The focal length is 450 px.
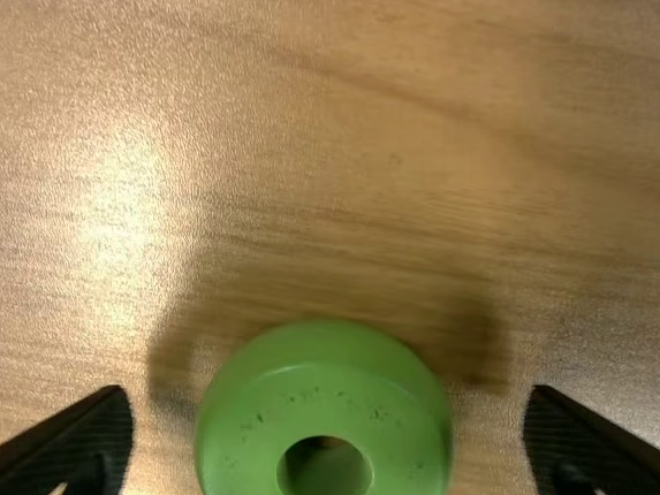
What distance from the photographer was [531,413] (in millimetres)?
91

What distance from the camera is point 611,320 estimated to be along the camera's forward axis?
97 millimetres

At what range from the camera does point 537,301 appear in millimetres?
97

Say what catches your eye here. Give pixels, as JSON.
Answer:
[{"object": "light green ring", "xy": [247, 434]}]

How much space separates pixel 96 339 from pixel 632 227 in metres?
0.119

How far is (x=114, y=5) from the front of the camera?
0.272 feet

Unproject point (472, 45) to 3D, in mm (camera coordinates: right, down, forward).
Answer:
(27, -38, 84)

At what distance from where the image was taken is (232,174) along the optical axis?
0.298 ft

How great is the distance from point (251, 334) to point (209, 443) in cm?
2.4

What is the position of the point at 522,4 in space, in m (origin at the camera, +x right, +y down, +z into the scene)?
(0.035, -0.045, 0.082)

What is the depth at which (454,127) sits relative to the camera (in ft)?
0.287

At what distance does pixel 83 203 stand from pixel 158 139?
21 mm

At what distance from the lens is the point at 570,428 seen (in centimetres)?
7.6

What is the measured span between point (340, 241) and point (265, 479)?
0.161 feet

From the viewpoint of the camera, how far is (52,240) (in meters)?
0.095
